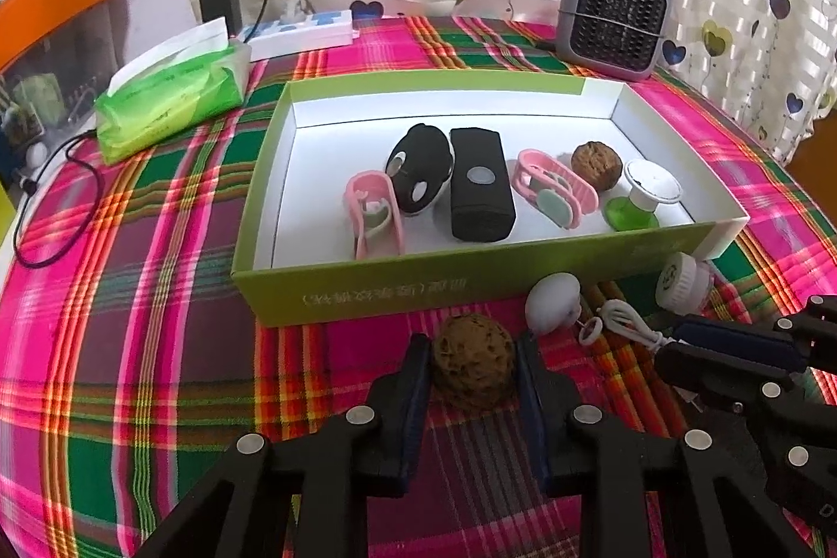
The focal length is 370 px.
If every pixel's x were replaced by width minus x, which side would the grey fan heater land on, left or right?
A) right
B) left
B)
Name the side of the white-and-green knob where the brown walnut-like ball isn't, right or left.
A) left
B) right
B)
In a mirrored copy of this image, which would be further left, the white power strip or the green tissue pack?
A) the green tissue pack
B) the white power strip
B)
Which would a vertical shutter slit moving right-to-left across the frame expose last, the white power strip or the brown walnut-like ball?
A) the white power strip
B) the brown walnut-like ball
A)
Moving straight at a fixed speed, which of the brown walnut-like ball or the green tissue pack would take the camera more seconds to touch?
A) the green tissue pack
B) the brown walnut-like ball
A)
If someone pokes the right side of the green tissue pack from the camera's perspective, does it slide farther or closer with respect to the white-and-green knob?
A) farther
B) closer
A)
